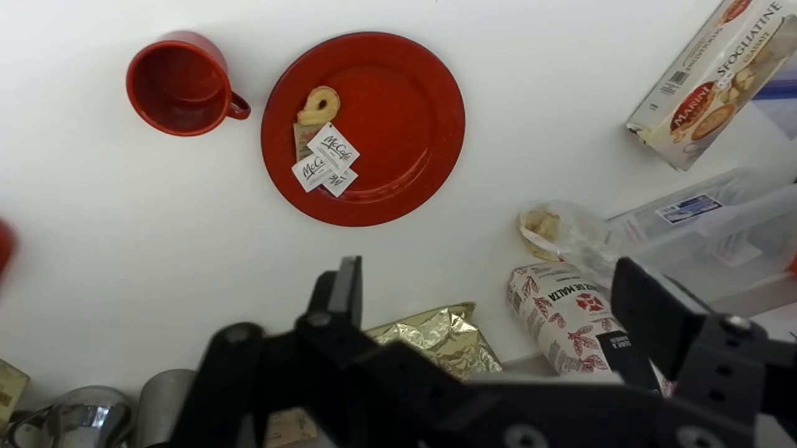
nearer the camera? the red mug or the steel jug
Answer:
The red mug is in front.
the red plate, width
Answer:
roughly 24.9 cm
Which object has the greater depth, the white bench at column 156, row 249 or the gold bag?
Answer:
It would be the gold bag.
